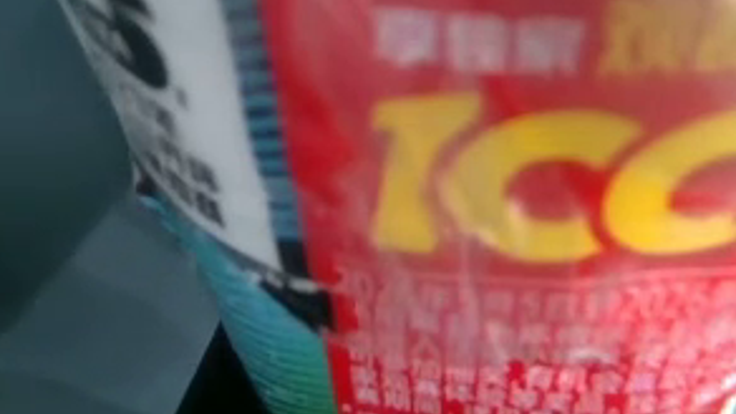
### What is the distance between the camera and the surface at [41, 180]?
342 mm

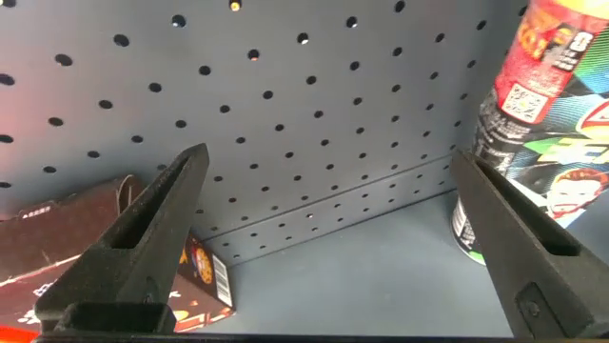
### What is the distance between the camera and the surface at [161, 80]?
147 mm

